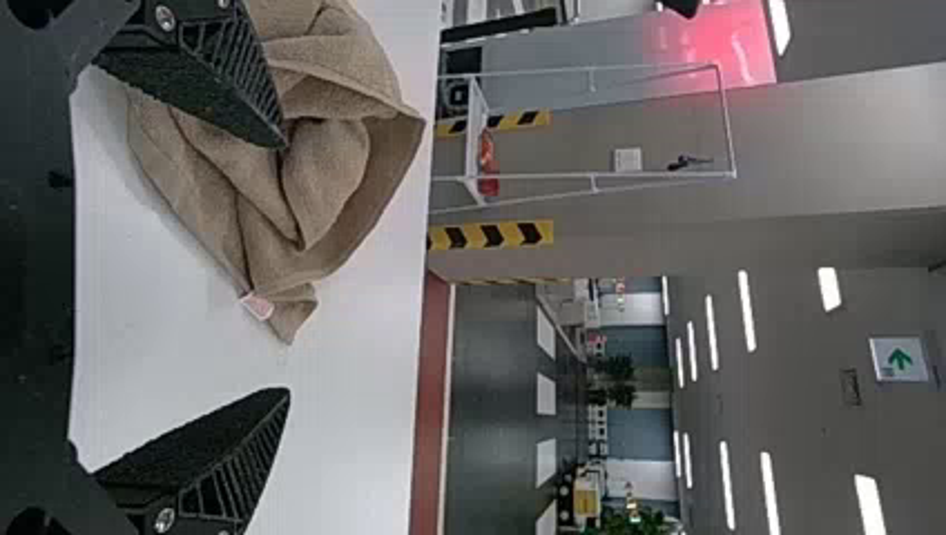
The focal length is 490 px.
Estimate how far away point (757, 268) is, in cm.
270.7
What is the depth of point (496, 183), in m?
2.42
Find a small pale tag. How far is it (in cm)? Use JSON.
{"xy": [257, 306], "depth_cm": 36.7}
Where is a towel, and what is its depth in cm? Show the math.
Position in the image: (280, 210)
Endpoints: (192, 230), (394, 72)
Apparent size = √((394 − 192)² + (230 − 72)²) = 256 px
True size ≈ 18.6 cm
Distance = focal length × true size ÷ apparent size = 490 × 18.6 ÷ 256 = 35.6 cm
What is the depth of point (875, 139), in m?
2.04
